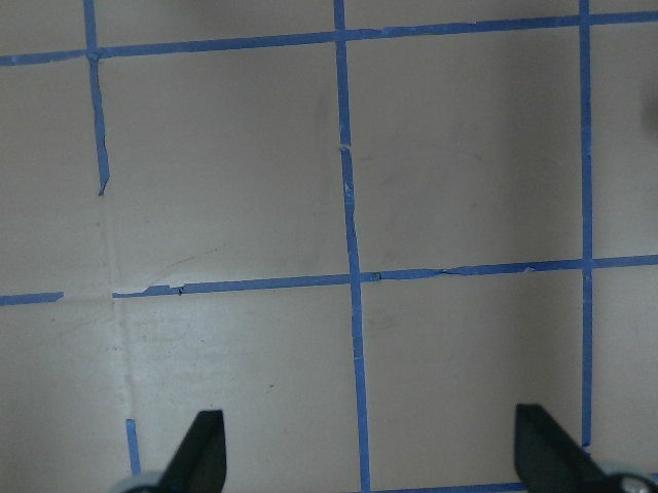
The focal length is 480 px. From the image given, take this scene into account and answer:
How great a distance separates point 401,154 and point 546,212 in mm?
158

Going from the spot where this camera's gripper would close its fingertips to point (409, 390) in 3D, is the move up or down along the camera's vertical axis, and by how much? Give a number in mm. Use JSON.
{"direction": "down", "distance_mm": 95}

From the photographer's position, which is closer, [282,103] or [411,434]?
[282,103]

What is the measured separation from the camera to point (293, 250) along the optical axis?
0.49 metres

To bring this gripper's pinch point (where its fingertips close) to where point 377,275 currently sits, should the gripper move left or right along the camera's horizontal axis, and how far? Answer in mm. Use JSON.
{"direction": "right", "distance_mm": 36}

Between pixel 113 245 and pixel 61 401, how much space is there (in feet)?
0.59

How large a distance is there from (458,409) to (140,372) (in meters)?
0.34

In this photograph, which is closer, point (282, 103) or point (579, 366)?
point (282, 103)

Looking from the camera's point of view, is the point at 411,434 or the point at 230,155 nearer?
the point at 230,155

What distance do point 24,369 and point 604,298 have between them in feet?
2.01

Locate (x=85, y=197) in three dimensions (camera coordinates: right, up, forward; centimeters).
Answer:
(-24.8, 4.9, 48.3)

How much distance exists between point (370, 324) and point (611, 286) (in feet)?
0.82

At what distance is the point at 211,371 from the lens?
1.655 feet

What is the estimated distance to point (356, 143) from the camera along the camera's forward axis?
0.48 m

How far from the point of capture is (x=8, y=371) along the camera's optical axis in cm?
50.5

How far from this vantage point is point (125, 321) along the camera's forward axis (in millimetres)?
498

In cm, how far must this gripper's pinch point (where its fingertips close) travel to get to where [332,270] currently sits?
33.3

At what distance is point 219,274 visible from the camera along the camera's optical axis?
492 millimetres

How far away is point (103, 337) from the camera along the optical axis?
500mm

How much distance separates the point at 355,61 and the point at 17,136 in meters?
0.34

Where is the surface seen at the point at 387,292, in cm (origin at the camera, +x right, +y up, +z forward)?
(5.8, -4.7, 49.4)

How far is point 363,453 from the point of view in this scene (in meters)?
0.51

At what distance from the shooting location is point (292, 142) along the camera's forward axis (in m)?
0.48

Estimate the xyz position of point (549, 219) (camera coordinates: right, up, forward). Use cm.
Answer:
(22.1, 2.8, 48.4)

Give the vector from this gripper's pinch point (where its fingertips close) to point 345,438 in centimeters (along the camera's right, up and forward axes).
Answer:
(0.4, -14.8, 35.2)
